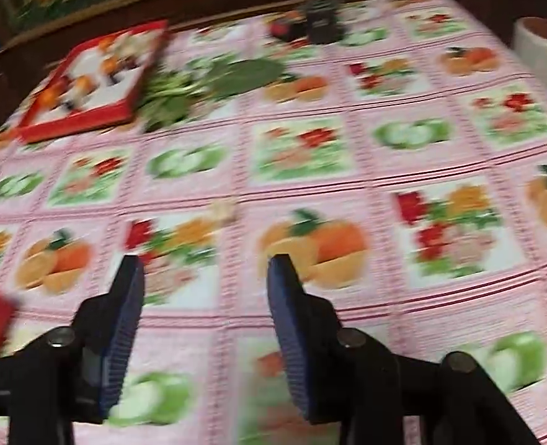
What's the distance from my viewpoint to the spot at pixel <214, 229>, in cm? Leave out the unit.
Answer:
31.6
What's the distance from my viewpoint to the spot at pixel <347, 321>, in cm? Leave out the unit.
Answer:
24.8
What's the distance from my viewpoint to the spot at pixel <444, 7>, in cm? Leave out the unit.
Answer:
51.2
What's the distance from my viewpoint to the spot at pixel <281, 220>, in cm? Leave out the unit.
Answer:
31.4
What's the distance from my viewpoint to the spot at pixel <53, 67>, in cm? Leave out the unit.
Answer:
118.9
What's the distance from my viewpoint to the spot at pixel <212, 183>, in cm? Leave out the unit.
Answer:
35.4
